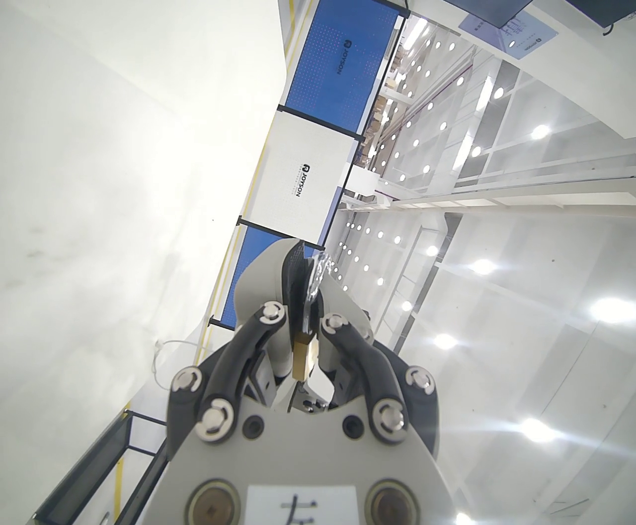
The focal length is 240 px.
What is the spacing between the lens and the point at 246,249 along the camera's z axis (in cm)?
321.4

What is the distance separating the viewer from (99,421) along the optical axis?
0.265m

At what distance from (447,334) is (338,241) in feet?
28.264

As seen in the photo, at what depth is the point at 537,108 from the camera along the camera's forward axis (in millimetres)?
7138

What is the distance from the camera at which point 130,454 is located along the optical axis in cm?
225.2

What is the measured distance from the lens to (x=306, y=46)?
2540 millimetres

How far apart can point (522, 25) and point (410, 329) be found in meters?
10.397

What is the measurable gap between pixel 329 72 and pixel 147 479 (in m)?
3.963

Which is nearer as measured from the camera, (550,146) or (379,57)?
(379,57)

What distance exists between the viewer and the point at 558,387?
17.432 feet

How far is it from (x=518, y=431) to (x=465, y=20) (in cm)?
891.8

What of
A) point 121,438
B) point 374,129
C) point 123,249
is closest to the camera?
point 123,249

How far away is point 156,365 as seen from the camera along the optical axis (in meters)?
0.391

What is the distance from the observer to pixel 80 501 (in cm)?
129.8

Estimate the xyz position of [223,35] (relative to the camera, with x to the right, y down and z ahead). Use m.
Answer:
(-0.081, -0.215, 0.211)

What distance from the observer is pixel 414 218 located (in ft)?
38.454

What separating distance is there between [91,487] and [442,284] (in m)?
10.668

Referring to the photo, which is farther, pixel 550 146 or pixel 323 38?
pixel 550 146

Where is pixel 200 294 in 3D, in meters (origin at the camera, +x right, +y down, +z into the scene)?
(-0.222, 0.065, 0.483)

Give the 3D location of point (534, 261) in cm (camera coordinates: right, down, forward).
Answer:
(658.5, -4.7, 659.0)

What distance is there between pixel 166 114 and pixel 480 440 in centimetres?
994.6

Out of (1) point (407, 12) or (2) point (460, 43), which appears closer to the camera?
(1) point (407, 12)

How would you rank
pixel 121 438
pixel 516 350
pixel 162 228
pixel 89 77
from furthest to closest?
pixel 516 350 > pixel 121 438 > pixel 162 228 > pixel 89 77
